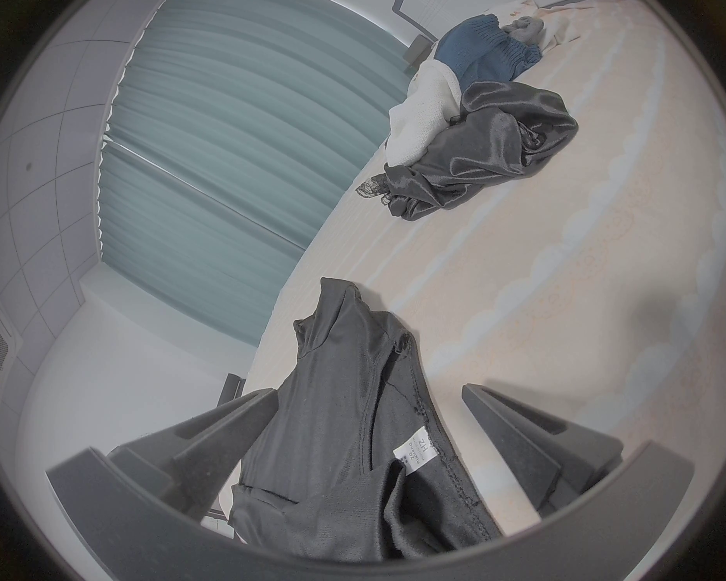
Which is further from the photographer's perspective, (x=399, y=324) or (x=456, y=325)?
(x=399, y=324)

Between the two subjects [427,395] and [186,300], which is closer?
[427,395]

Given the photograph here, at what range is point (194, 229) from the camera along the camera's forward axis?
4.738ft

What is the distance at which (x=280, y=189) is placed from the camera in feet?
4.47

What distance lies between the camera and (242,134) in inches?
41.93

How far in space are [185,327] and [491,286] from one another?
2932mm

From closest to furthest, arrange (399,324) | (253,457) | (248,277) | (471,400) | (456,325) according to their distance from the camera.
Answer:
1. (471,400)
2. (456,325)
3. (399,324)
4. (253,457)
5. (248,277)

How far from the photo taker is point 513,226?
11.9cm

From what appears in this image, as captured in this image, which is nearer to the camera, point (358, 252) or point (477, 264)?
point (477, 264)

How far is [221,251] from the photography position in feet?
5.31

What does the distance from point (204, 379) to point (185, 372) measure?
23.5 centimetres

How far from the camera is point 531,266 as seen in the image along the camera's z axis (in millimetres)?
97

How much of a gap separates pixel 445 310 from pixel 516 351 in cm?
6.1

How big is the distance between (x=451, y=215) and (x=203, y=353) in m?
2.77

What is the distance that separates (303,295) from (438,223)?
1.688 feet

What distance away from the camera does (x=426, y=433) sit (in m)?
0.10

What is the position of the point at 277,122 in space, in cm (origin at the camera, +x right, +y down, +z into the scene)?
(-58.7, -114.6, 106.2)

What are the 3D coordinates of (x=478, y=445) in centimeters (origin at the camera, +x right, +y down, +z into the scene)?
(5.9, 7.9, 7.9)

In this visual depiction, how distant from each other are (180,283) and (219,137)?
1571 millimetres

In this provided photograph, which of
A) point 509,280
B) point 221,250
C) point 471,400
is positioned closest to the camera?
point 471,400

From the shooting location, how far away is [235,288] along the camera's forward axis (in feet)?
6.18

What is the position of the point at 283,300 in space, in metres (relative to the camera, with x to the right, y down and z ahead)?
(-0.448, 0.057, 1.086)

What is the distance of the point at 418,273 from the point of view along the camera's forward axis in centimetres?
19.1
